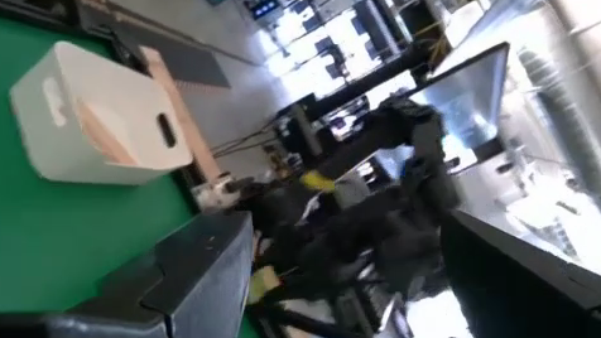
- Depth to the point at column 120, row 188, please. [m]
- About 0.55 m.
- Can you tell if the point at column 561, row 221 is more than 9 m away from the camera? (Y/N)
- N.
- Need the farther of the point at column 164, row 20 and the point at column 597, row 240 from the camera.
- The point at column 597, row 240.
